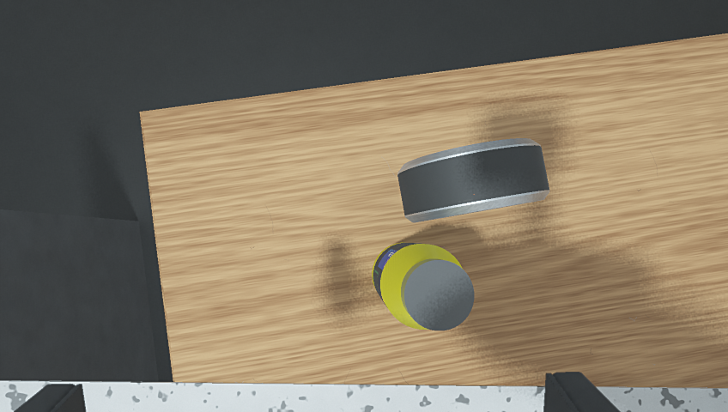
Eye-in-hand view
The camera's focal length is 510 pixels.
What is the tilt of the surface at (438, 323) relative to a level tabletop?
approximately 0 degrees
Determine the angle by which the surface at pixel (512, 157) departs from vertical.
approximately 71 degrees
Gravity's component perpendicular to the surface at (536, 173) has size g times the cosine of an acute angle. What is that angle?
approximately 41 degrees
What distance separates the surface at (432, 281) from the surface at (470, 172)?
approximately 7 cm
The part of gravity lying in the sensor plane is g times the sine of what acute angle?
approximately 4 degrees
